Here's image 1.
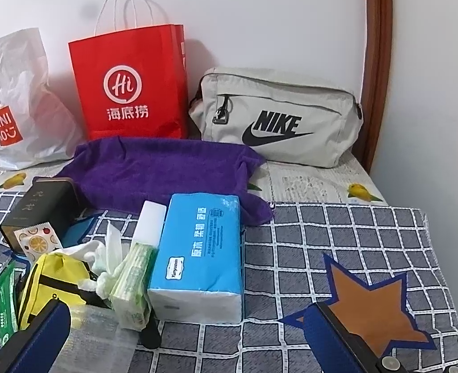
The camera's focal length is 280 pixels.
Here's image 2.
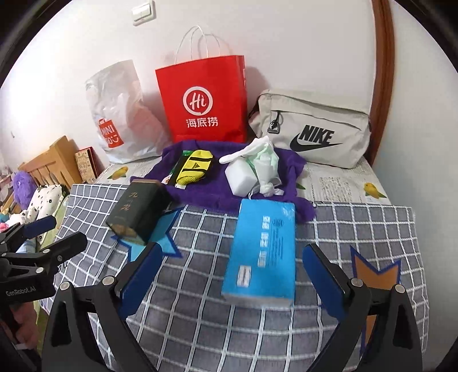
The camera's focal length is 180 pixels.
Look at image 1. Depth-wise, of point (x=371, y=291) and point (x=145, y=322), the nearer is point (x=145, y=322).
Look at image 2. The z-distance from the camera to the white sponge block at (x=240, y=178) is 34.2 centimeters.
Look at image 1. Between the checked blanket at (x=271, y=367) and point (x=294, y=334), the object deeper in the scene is point (x=294, y=334).
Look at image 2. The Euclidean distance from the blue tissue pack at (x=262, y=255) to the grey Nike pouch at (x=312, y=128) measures 34.6 centimeters.
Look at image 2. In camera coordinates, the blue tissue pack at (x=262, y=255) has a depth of 21.1 centimeters.
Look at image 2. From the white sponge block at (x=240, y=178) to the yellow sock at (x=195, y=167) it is 13.0 centimeters.
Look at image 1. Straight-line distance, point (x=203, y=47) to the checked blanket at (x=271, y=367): 64.9 centimeters.
